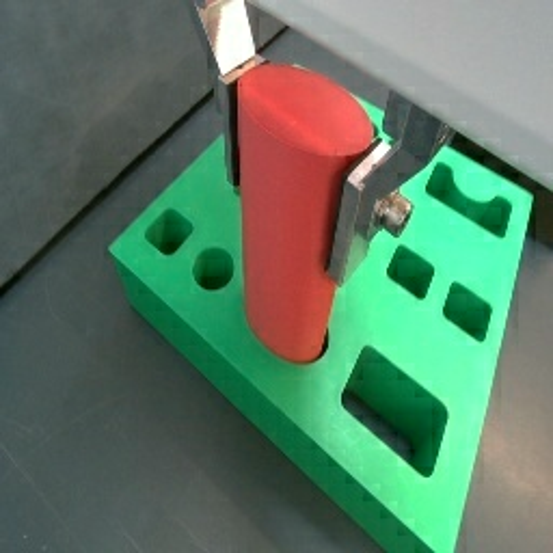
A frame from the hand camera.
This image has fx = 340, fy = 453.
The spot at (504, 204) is 4.5cm above the tabletop.
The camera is 22.5cm above the tabletop.
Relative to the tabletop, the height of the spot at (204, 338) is 5.0cm.
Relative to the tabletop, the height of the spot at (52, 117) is 4.7cm.
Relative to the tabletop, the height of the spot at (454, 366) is 4.8cm.
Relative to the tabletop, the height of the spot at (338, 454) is 4.9cm.
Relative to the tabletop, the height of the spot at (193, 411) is 0.0cm.
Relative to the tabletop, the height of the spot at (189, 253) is 5.0cm.
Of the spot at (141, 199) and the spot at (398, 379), the spot at (398, 379) is higher.
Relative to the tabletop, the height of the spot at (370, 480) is 4.8cm.
